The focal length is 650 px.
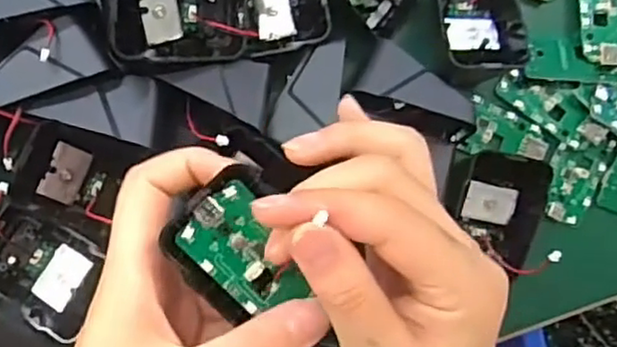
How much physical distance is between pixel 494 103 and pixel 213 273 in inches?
8.50

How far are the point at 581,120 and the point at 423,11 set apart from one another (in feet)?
0.354

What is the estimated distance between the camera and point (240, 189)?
23.4 centimetres

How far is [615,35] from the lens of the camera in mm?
385

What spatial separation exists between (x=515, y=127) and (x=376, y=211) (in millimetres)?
195

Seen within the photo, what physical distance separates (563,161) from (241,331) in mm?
243

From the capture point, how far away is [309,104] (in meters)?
0.321

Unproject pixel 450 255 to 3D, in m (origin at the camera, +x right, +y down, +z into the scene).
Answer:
(0.045, 0.027, 0.215)

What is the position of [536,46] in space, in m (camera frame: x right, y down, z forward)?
(0.129, -0.073, 0.385)

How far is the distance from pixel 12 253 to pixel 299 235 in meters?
0.182

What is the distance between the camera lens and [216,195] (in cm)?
23.3

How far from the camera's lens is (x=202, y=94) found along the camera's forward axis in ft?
1.002

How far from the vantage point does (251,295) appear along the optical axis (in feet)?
0.771

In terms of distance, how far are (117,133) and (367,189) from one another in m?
0.127

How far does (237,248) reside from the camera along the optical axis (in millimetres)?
234

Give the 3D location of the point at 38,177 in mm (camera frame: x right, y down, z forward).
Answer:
(-130, 2, 298)

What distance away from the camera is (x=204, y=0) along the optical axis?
320 mm

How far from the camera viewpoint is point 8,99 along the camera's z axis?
285 millimetres
